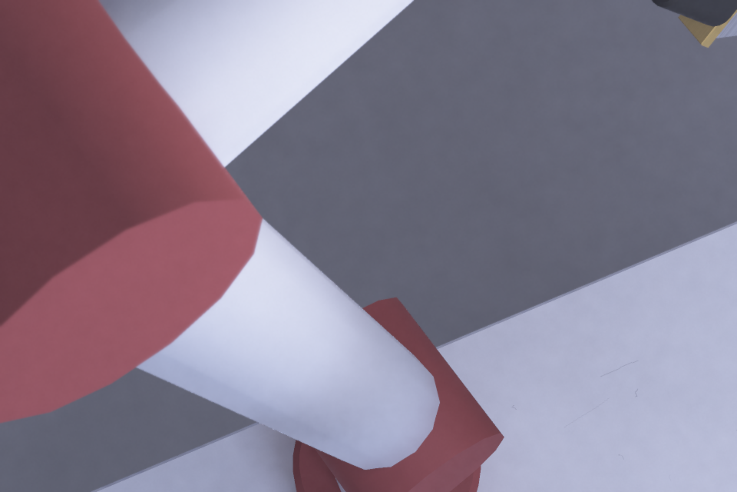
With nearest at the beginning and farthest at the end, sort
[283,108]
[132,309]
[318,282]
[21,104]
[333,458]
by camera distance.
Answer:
1. [21,104]
2. [132,309]
3. [283,108]
4. [318,282]
5. [333,458]

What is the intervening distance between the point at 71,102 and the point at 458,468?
0.516 meters

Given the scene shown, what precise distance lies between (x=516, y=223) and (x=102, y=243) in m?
1.571

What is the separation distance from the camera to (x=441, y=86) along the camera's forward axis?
1.978m

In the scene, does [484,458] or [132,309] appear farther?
[484,458]

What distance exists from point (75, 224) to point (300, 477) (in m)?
0.614

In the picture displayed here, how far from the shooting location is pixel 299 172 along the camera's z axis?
193.8 centimetres

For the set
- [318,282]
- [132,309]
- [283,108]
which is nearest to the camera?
[132,309]

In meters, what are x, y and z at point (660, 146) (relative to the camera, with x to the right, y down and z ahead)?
(0.340, -0.116, 1.950)

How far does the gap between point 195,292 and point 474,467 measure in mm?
488

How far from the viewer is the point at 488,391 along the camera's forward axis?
1014 mm

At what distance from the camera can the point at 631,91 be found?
1975 millimetres

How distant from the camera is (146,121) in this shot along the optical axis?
383mm

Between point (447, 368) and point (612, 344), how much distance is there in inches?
7.84

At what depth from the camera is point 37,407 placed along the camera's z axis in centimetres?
41.4

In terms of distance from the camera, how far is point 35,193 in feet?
1.196

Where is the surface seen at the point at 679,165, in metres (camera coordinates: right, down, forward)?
(0.361, -0.093, 1.941)

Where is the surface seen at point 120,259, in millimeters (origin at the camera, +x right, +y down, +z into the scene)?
(-55, 3, 372)

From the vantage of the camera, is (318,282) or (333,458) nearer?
(318,282)

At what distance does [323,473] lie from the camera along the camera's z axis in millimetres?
961

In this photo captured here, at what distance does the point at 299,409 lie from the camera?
62.8cm

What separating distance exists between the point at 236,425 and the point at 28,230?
1.483 m

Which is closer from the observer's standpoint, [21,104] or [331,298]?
[21,104]
